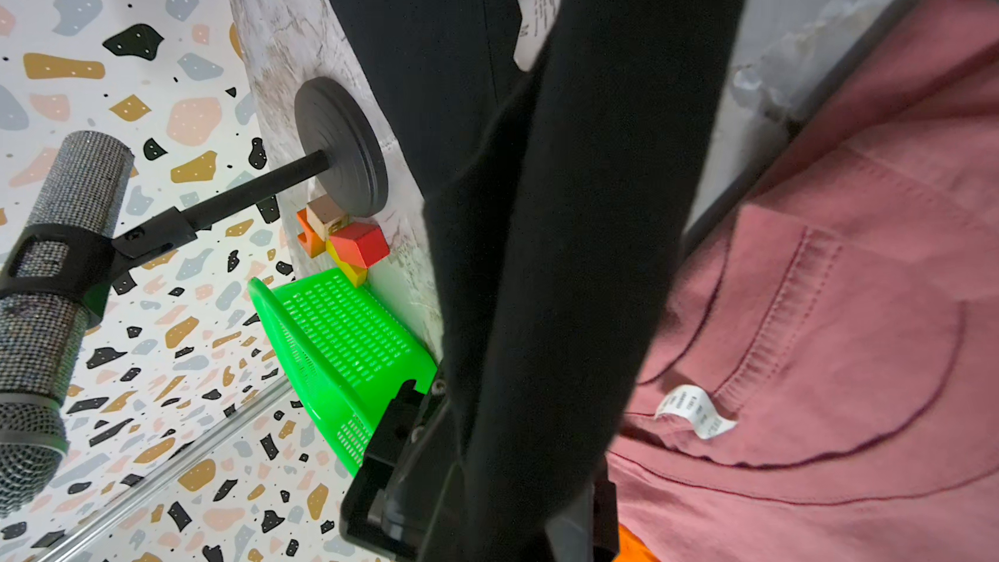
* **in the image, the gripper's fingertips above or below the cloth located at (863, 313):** below
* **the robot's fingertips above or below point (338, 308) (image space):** below
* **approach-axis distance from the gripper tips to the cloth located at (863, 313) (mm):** 38
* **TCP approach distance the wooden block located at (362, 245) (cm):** 26
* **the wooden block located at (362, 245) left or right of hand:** left
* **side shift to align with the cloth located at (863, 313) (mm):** right by 113
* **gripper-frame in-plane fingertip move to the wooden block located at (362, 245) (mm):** left by 118, down by 65
